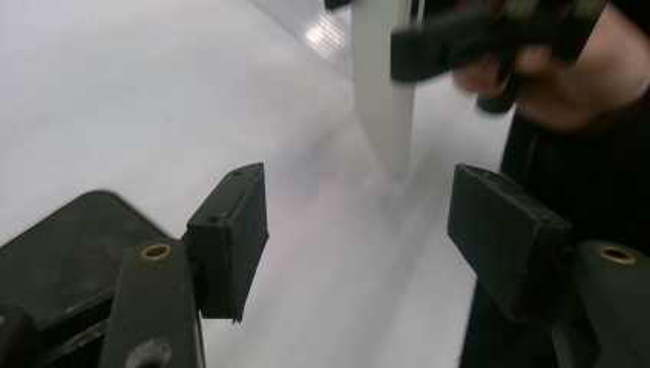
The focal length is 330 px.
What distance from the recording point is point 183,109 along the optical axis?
0.742ft

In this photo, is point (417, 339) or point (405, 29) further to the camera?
point (417, 339)

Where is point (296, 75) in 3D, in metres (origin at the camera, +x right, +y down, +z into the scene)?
(-0.026, -0.098, 0.301)

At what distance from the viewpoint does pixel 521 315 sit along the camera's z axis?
0.08 meters

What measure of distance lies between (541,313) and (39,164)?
22.0cm

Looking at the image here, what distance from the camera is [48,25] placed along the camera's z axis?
0.21m

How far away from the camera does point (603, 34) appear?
6.97 inches

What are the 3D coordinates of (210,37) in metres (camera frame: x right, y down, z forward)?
(-0.095, -0.122, 0.276)

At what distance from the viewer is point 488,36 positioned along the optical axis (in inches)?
5.15

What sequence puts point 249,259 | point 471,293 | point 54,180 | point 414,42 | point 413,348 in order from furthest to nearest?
point 471,293, point 413,348, point 54,180, point 414,42, point 249,259

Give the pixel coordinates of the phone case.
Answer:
(384, 92)

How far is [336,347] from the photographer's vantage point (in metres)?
0.19

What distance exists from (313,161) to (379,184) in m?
0.06

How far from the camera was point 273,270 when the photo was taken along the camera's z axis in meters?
0.20

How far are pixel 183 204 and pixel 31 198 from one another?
6.8cm

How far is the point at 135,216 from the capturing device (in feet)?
0.54

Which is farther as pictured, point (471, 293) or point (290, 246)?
point (471, 293)
